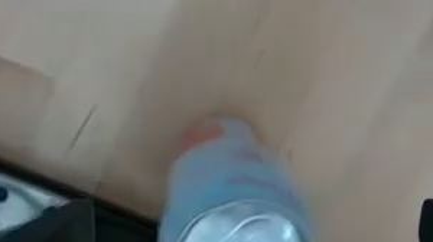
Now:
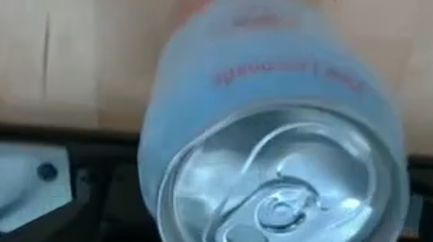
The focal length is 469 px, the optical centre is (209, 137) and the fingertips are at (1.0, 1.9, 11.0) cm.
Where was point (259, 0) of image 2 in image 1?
[252, 144]
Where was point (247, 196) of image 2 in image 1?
out of view
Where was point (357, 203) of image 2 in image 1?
out of view
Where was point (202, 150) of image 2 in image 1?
[211, 217]
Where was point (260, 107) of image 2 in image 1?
[252, 201]
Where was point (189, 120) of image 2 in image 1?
[209, 197]
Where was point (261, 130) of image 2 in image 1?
[247, 214]
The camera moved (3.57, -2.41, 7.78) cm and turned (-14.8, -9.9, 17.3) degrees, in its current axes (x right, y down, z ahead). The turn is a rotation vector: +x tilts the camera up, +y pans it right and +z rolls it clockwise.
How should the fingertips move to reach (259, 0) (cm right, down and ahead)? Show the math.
Same point in image 1: (252, 144)
Lens distortion: small
Corrected for the turn = (252, 144) rotated by (14.8, 9.9, -17.3) degrees = (319, -7)
Parallax in x = 319 - 259 = 60 px
Pixels from centre = 319 - 209 = 110 px
Depth = (focal length × move right - pixels from centre × move ahead) / parallax = (469 × 3.57 - 110 × 7.78) / 60 = (1674.33 - 855.8) / 60 = 818.53 / 60 = 13.6 cm
Right of the camera = (x - centre x) × depth / focal length = (259 - 209) × 13.6 / 469 = 1.4 cm
Down from the camera = (y - centre y) × depth / focal length = (0 - 137) × 13.6 / 469 = -4.0 cm
From the fingertips = (right, down, depth) - fingertips = (1.4, -4.0, 13.6) - (1.0, 1.9, 11.0) = (0.4, -5.9, 2.6) cm
Between the fingers? no
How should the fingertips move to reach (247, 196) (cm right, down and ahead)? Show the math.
Same point in image 1: out of view, so can't triangulate
Estimated depth ≈ 10.2 cm
Right of the camera = (x - centre x) × depth / focal length = (247 - 209) × 10.2 / 469 = 0.8 cm
Down from the camera = (y - centre y) × depth / focal length = (196 - 137) × 10.2 / 469 = 1.3 cm
From the fingertips = (right, down, depth) - fingertips = (0.8, 1.3, 10.2) - (1.0, 1.9, 11.0) = (-0.2, -0.6, -0.8) cm
Between the fingers? yes
